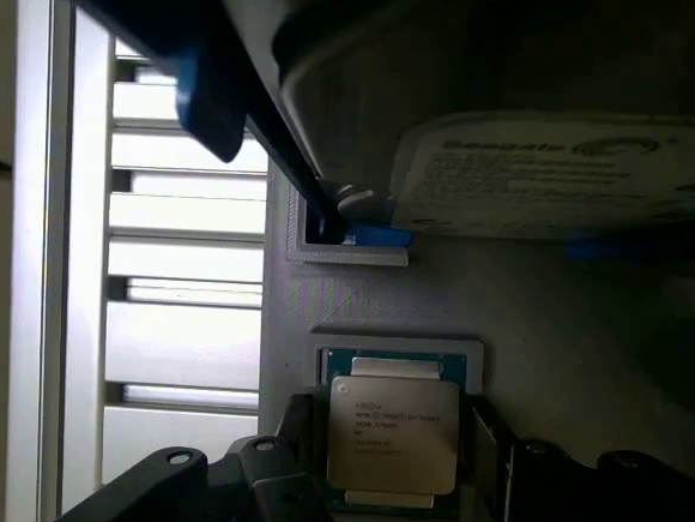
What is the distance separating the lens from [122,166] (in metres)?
0.172

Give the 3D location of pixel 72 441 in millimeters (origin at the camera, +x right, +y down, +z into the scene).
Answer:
(-102, 67, 173)

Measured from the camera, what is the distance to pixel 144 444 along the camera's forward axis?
0.562 ft

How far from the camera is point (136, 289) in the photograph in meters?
0.174

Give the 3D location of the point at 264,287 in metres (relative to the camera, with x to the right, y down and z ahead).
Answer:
(-0.029, 0.009, 0.162)

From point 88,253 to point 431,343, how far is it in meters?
0.127

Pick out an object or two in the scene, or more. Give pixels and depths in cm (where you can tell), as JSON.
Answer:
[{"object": "cpu", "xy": [396, 433], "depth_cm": 14.4}, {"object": "silver hard drive", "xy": [567, 172]}]

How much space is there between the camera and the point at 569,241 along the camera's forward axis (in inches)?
5.98

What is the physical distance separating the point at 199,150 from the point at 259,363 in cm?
7.9

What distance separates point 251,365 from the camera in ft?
0.553

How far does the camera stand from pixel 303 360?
16.1 cm

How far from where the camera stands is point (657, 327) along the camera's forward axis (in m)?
0.156

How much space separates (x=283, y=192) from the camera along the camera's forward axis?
0.162 metres

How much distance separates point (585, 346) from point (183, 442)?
14.6 centimetres
